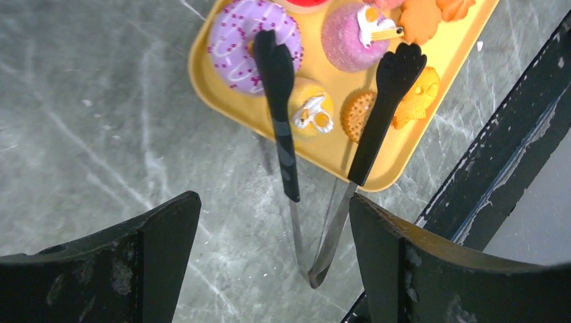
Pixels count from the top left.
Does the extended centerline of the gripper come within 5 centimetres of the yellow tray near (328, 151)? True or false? false
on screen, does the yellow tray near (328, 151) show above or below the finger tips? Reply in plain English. In the photo, the yellow tray near (328, 151) is above the finger tips.
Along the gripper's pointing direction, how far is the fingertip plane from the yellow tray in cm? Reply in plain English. The yellow tray lies ahead of the gripper tips, along the gripper axis, by 10.0 centimetres.
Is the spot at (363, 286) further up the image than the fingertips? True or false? False.
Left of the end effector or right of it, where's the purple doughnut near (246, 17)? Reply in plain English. For alignment with the purple doughnut near (246, 17), the direction of travel is left.
